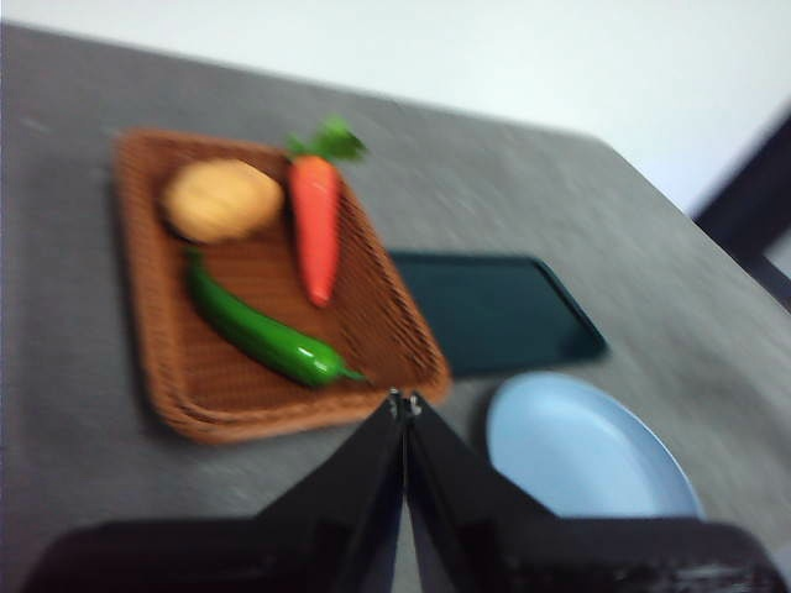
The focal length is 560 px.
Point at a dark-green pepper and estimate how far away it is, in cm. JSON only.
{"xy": [261, 334], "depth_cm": 38.4}
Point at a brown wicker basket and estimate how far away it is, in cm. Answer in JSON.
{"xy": [155, 358], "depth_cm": 31.0}
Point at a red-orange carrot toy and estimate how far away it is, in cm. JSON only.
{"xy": [315, 226], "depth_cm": 47.6}
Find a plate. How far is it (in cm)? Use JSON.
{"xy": [581, 450], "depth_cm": 49.4}
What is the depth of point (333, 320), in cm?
46.1
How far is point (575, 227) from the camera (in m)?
0.821
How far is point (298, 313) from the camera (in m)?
0.451
